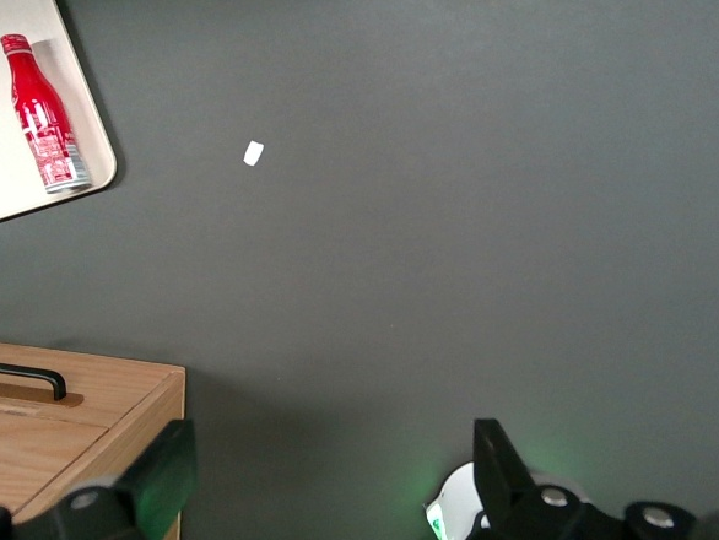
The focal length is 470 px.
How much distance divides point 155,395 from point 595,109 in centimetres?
65.5

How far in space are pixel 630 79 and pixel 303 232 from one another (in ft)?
1.478

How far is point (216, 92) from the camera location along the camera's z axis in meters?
0.596

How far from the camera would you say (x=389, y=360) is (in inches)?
26.11

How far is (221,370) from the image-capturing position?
2.216 feet

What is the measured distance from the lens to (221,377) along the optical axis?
2.225ft

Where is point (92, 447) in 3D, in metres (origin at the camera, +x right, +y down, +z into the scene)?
(-0.267, 0.178, 0.470)

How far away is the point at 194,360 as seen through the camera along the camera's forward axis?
674mm

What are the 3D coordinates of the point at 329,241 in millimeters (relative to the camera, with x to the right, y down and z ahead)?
(-40, -38, 630)

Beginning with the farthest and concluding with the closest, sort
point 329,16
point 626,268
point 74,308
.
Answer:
point 74,308 → point 626,268 → point 329,16

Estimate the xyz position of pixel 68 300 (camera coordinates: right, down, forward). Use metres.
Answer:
(-0.411, 0.042, 0.662)

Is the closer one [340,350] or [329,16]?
[329,16]

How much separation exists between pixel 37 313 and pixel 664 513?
2.548 feet

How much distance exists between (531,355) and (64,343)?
66.4 centimetres

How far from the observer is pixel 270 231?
631 millimetres

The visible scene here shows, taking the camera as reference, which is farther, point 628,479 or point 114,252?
point 628,479

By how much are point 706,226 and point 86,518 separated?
730 mm

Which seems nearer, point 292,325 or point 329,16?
point 329,16

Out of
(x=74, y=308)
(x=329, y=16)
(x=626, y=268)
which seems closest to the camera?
(x=329, y=16)

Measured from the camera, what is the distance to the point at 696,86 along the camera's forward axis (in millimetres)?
574

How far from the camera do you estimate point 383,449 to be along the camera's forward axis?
2.274 feet

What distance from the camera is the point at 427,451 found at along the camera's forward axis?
0.691m

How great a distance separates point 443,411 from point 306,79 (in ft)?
1.601
